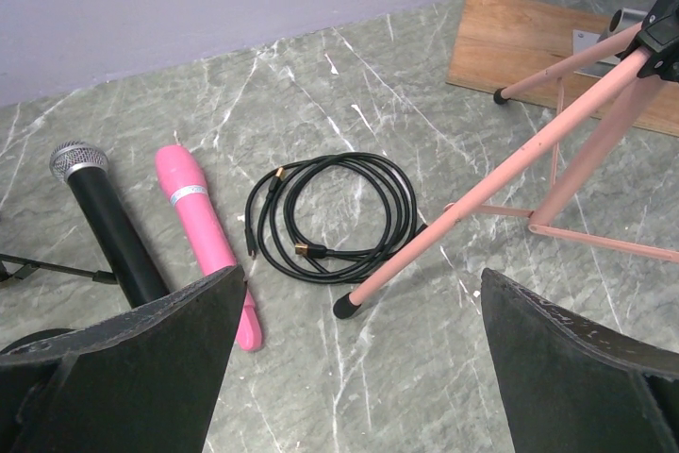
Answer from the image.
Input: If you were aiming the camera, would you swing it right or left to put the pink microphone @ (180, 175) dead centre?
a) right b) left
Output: b)
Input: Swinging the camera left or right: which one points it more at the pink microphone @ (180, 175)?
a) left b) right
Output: a)
